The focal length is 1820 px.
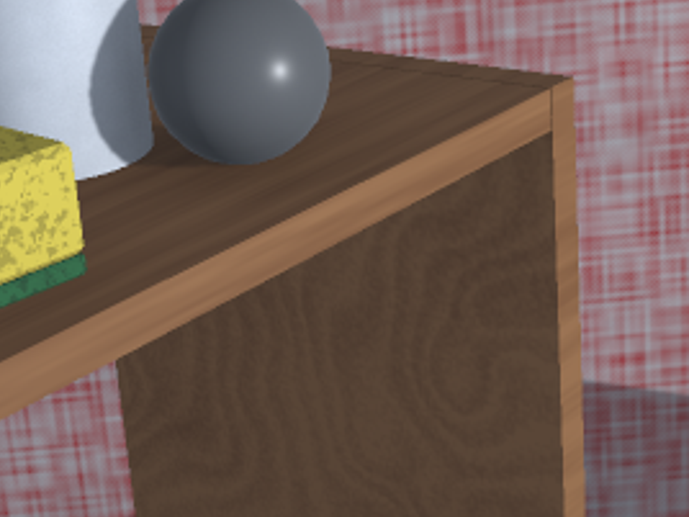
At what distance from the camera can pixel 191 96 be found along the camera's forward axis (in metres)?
0.542

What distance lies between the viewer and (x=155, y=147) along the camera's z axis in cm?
59.5

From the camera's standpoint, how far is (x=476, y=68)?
0.653m

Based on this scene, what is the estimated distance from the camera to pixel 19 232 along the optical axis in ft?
1.549

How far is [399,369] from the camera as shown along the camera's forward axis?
2.329 feet
